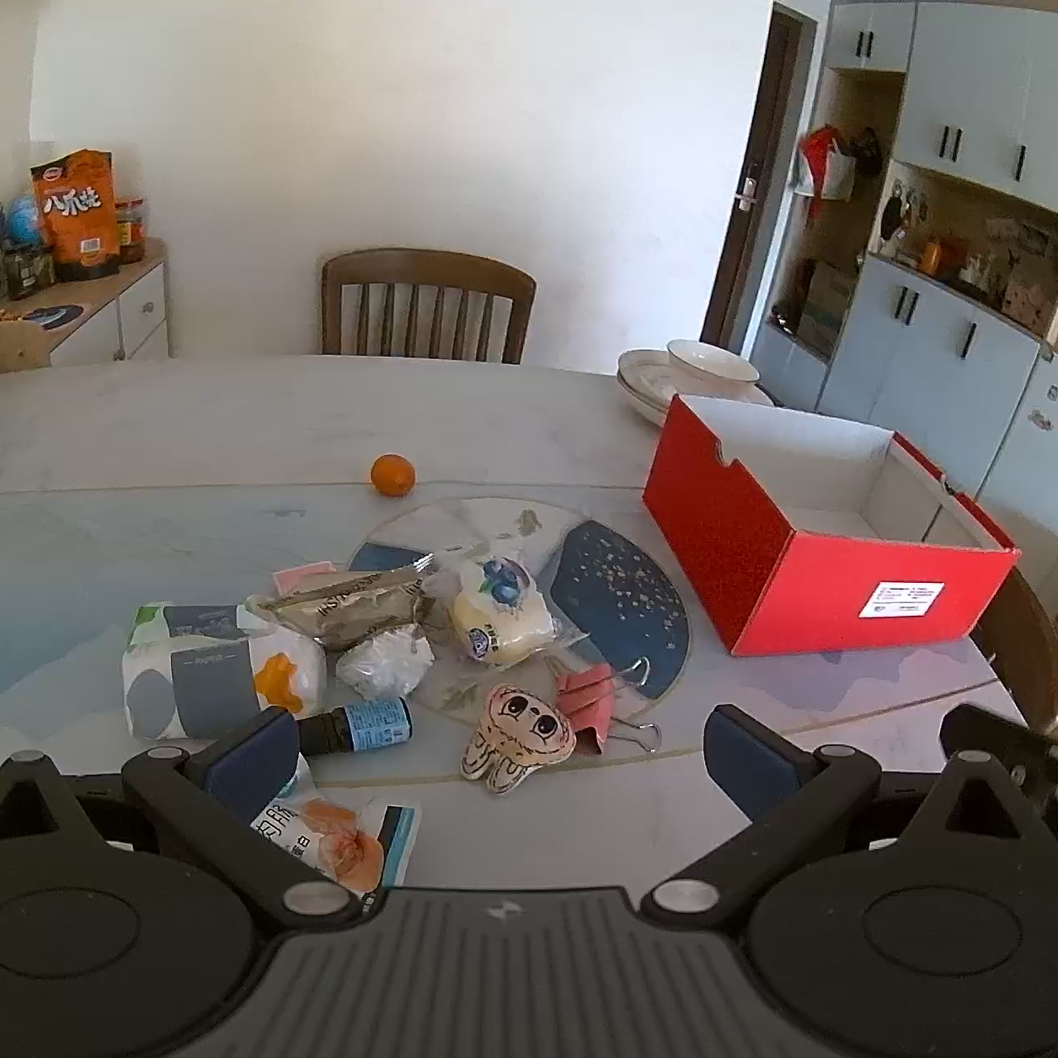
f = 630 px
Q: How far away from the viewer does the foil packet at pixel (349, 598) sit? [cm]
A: 33.0cm
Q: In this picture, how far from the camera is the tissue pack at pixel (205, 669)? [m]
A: 0.296m
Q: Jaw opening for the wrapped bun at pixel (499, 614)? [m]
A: 0.055m
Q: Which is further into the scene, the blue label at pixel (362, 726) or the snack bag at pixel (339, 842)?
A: the blue label
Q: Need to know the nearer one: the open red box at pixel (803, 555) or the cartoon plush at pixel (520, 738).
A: the cartoon plush
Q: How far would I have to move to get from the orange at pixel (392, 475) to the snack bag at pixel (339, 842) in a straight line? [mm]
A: 312mm
